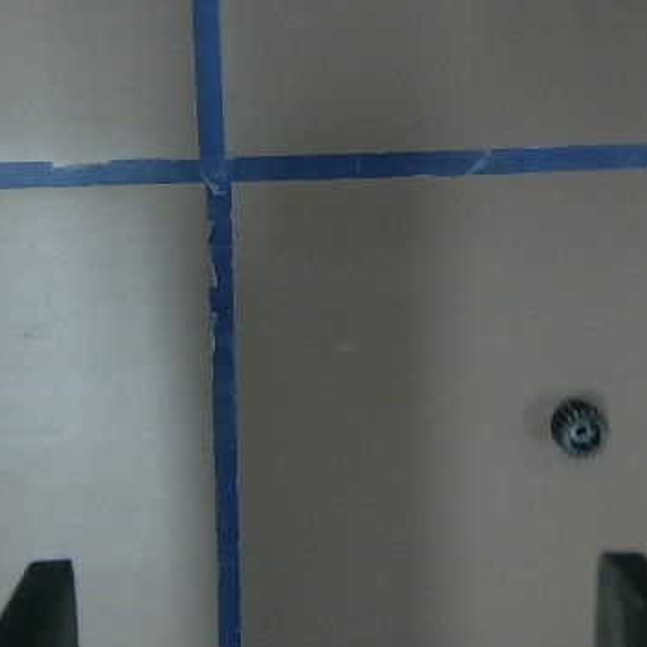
Question: Test item: indicate whether the small black toothed bearing gear is located left or right of the gripper.
Answer: right

